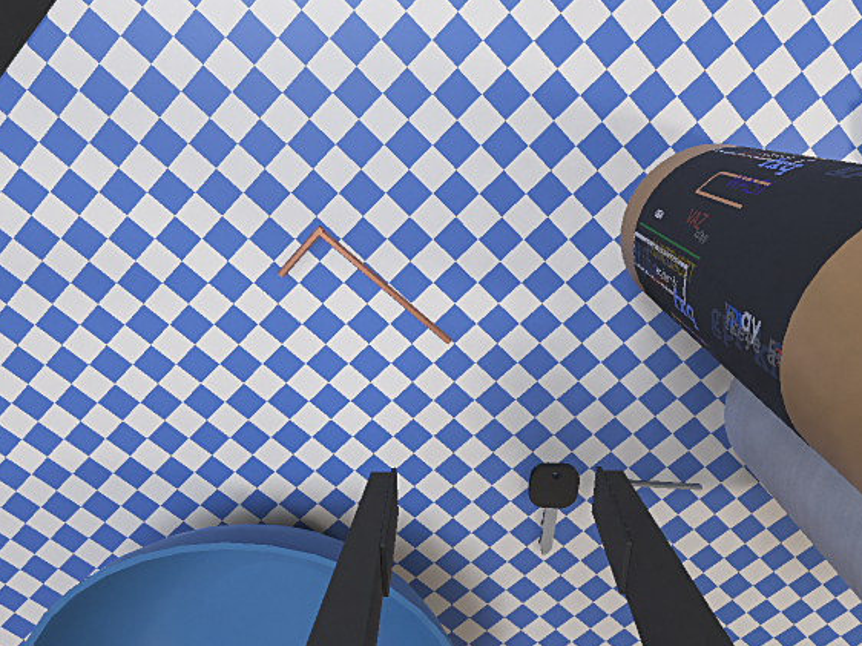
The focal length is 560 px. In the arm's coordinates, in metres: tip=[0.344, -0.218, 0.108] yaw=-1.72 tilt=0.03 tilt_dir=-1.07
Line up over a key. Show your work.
Key: pixel (552, 494)
Spot straight below the gripper: (469, 314)
Gap right in the image ≈ 0.038 m
Gap up in the image ≈ -0.086 m
Image right, in the arm's axes = (cos(yaw), sin(yaw)) = (cos(-1.72), sin(-1.72)) = (-0.149, -0.989)
Image up, in the arm's axes = (-sin(yaw), cos(yaw)) = (0.989, -0.149)
Move = gap right * image right + gap up * image up = 0.038 * (-0.149, -0.989) + (-0.086) * (0.989, -0.149) = (-0.091, -0.025) m
New position = tip + move = (0.344, -0.218) + (-0.091, -0.025) = (0.253, -0.243) m
Distance to move = sqrt((-0.091)^2 + (-0.025)^2) = 0.094 m
Lined up before moving (within 0.02 m)? 0.094 >= 0.02, so no
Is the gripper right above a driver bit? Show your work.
Driver bit: pixel (666, 485)
Spot straight below the gripper: (469, 314)
Gap right in the image ≈ 0.089 m
Gap up in the image ≈ -0.084 m
Image right, in the arm's axes = (cos(yaw), sin(yaw)) = (cos(-1.72), sin(-1.72)) = (-0.149, -0.989)
Image up, in the arm's axes = (-sin(yaw), cos(yaw)) = (0.989, -0.149)
Move = gap right * image right + gap up * image up = 0.089 * (-0.149, -0.989) + (-0.084) * (0.989, -0.149) = (-0.096, -0.076) m
New position = tip + move = (0.344, -0.218) + (-0.096, -0.076) = (0.248, -0.294) m
Distance to move = sqrt((-0.096)^2 + (-0.076)^2) = 0.122 m
Lined up (within 0.02 m)? 0.122 >= 0.02, so no
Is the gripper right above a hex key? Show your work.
Hex key: pixel (364, 270)
Spot straight below the gripper: (469, 314)
Gap right in the image ≈ -0.041 m
Gap up in the image ≈ 0.020 m
Image right, in the arm's axes = (cos(yaw), sin(yaw)) = (cos(-1.72), sin(-1.72)) = (-0.149, -0.989)
Image up, in the arm's axes = (-sin(yaw), cos(yaw)) = (0.989, -0.149)
Move = gap right * image right + gap up * image up = -0.041 * (-0.149, -0.989) + 0.020 * (0.989, -0.149) = (0.026, 0.038) m
New position = tip + move = (0.344, -0.218) + (0.026, 0.038) = (0.370, -0.180) m
Distance to move = sqrt(0.026^2 + 0.038^2) = 0.046 m
Lined up (within 0.02 m)? 0.046 >= 0.02, so no
